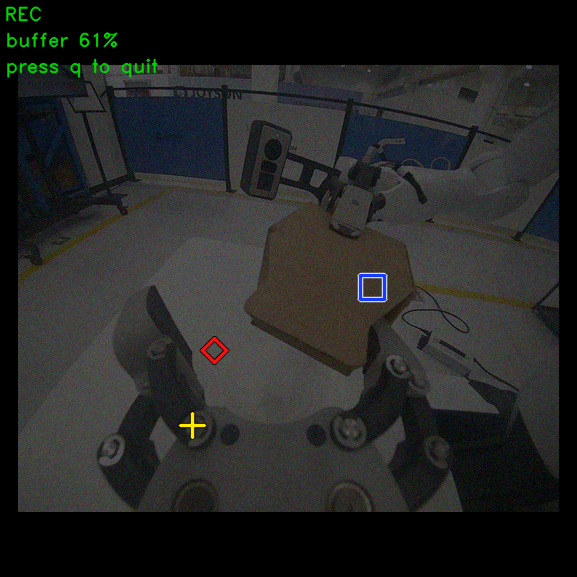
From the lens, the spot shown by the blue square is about 95 millimeters away.
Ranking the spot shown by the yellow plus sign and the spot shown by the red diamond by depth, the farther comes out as the spot shown by the red diamond.
